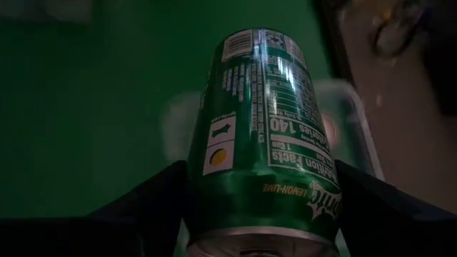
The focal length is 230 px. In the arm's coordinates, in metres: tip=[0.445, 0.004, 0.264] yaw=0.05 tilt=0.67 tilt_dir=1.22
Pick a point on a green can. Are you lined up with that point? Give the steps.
Green can: at (260, 143)
Spot straight below the gripper: (252, 169)
Error right in the image ≈ -0.009 m (measured in the arm's xy plane; from this camera angle, the point appears right of the landing spot)
Error up in the image ≈ 0.006 m
Image right, in the arm's axes = (cos(yaw), sin(yaw)) = (cos(0.05), sin(0.05)) = (0.999, 0.050)
Image up, in the arm's axes = (-sin(yaw), cos(yaw)) = (-0.050, 0.999)
Move = error right * image right + error up * image up = -0.009 * (0.999, 0.050) + 0.006 * (-0.050, 0.999) = (-0.009, 0.006) m
Goal = tip + move = (0.445, 0.004) + (-0.009, 0.006) = (0.436, 0.010) m
Distance to move = sqrt((-0.009)^2 + 0.006^2) = 0.011 m
Lined up (within 0.02 m)? 0.011 < 0.02, so yes
